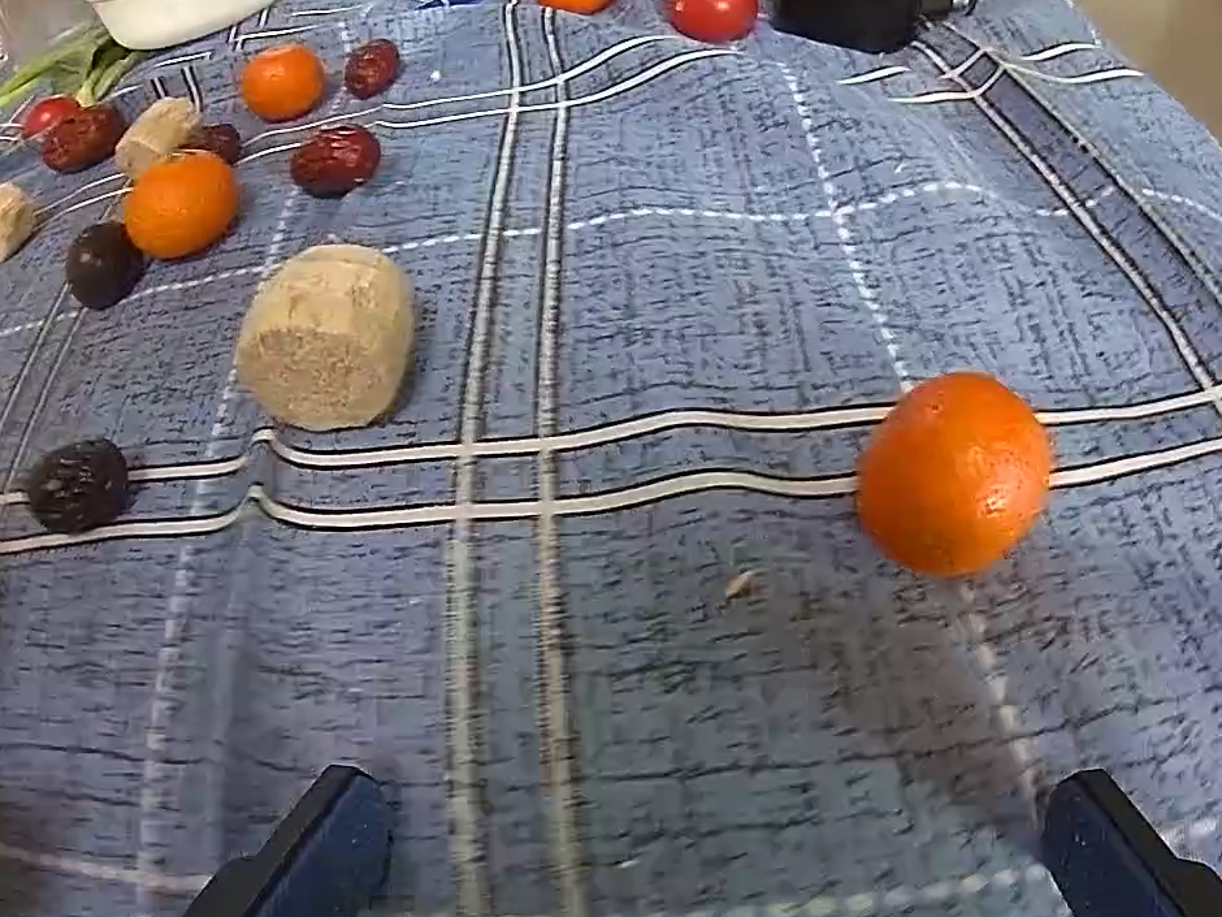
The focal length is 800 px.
narrower than 0.04 m, the orange at (x=956, y=474)? Answer yes or no. Yes.
From the orange at (x=956, y=474), how far is the dark date at (x=78, y=487) (m)? 0.171 m.
